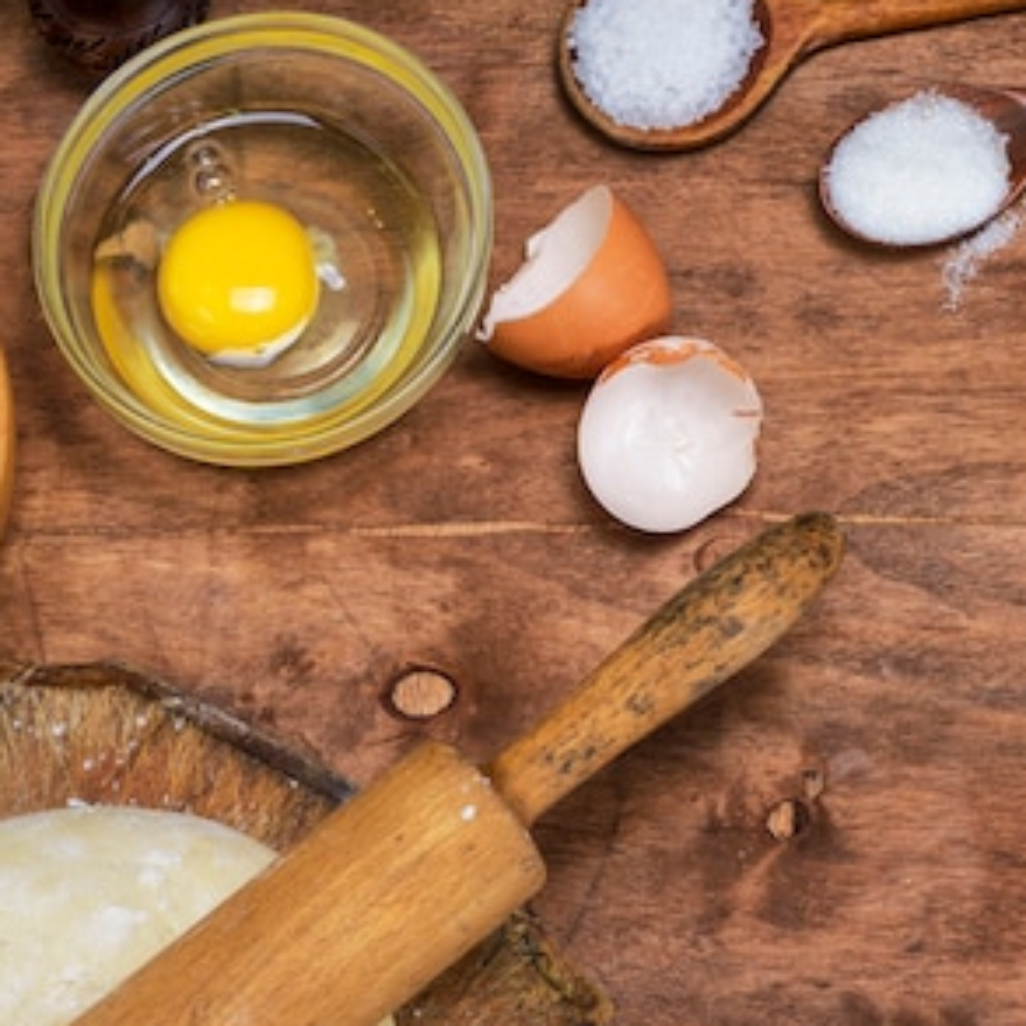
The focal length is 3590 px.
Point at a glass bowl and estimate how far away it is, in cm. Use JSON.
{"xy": [299, 162], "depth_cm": 93.4}
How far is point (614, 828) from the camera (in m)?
0.914
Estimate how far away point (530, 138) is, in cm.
93.4
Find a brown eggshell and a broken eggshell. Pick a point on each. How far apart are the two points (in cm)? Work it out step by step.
Brown eggshell: pixel (579, 292), depth: about 88.4 cm
Broken eggshell: pixel (670, 435), depth: about 90.7 cm
Offset across the image: about 4.0 cm
Depth offset = 90.7 - 88.4 = 2.3 cm
Total distance = sqrt(offset across the image^2 + depth offset^2) = sqrt(4.0^2 + 2.3^2) = 4.6 cm
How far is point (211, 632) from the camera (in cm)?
91.9
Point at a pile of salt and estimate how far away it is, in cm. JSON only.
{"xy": [663, 36], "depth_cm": 92.3}
